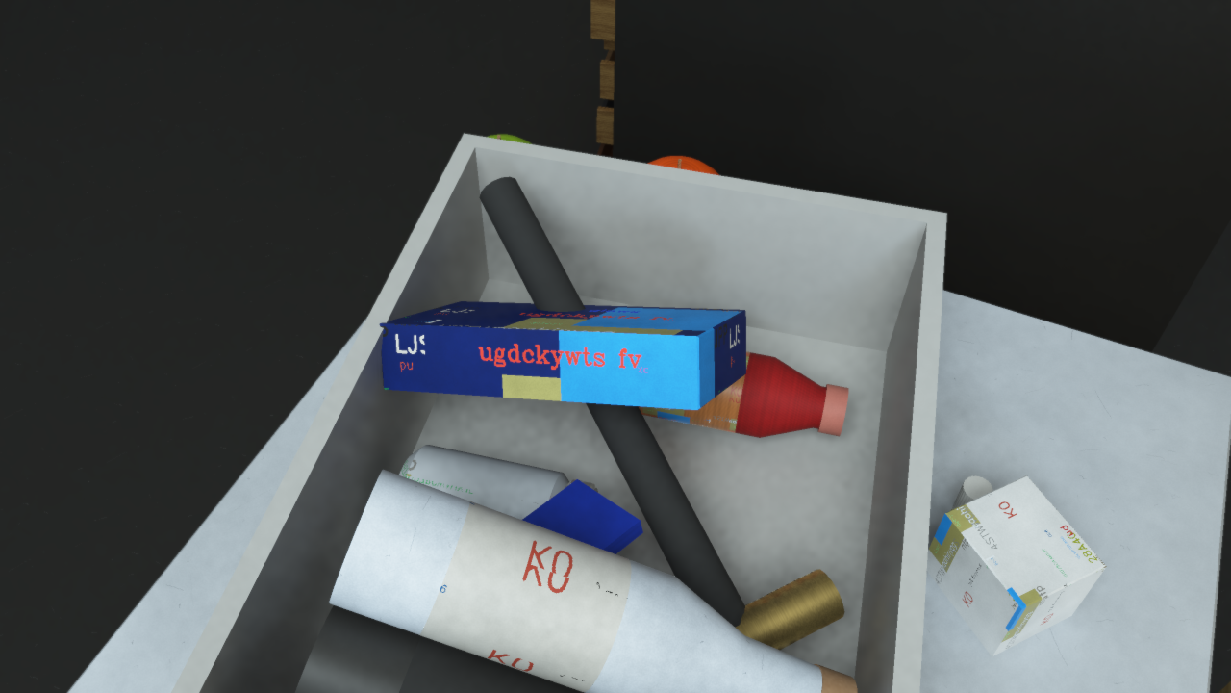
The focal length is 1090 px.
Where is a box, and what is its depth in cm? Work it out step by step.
Position in the image: (1011, 564)
Opposite edges: (966, 502), (1057, 622)
Size in pixels = √((1057 - 966)² + (622 - 502)²) = 151 px
Physical size ≈ 8.1 cm
Depth = focal length · physical size / size in pixels = 1090 · 8.1 / 151 = 58.5 cm
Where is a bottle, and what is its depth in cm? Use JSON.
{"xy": [549, 603], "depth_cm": 45.0}
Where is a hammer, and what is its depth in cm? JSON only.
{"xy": [649, 464], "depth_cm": 57.1}
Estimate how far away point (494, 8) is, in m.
2.67
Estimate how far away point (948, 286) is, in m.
1.11
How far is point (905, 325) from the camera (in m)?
0.65
